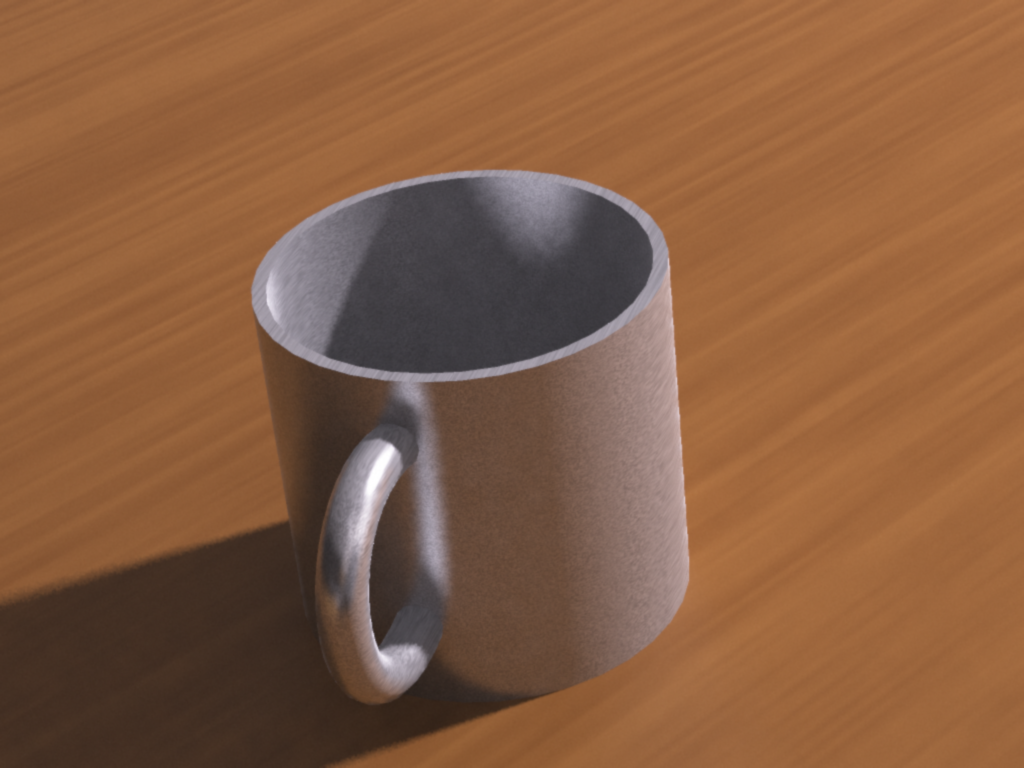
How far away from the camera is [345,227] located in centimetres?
52.9

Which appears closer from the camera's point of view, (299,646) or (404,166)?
(299,646)

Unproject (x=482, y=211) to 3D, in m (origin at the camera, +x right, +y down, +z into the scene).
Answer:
(-0.006, -0.037, 0.537)

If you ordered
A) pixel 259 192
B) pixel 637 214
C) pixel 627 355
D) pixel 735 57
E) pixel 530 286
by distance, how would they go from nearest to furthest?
pixel 627 355
pixel 637 214
pixel 530 286
pixel 259 192
pixel 735 57

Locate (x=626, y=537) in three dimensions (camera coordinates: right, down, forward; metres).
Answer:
(0.023, 0.031, 0.499)

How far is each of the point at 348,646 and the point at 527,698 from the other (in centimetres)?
6.1

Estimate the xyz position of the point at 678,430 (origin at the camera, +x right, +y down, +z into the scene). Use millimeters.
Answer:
(34, 10, 513)

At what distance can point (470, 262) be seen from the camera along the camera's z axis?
54.4cm

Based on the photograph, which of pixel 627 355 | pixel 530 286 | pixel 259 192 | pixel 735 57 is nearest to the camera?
pixel 627 355

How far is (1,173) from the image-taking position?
2.388 ft

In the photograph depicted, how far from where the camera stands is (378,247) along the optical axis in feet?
1.76

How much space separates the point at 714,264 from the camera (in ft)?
2.12

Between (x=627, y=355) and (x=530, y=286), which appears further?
(x=530, y=286)

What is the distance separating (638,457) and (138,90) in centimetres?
32.4

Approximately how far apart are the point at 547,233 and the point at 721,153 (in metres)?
0.17

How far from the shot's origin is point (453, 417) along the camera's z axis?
1.541 ft

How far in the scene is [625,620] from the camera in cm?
50.8

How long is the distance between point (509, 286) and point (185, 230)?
168 mm

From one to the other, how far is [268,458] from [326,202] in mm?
125

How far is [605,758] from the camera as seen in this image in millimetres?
489

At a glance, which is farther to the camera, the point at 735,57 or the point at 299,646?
the point at 735,57

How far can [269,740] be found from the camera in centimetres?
50.3

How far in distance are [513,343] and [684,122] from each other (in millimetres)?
180
